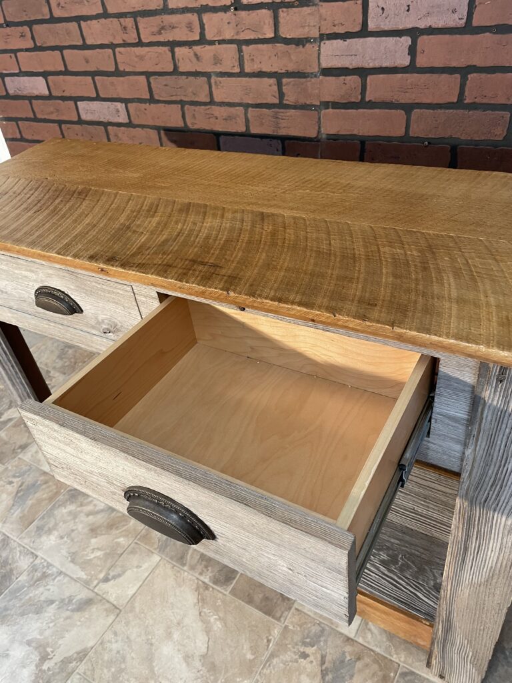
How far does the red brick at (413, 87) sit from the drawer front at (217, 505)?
Best guess: 85.9 centimetres.

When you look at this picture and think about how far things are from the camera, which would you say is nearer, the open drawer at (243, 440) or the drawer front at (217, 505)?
It's the drawer front.

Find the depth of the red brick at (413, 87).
Depth: 130.5 centimetres.

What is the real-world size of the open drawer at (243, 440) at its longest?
It's about 54.8 centimetres long.

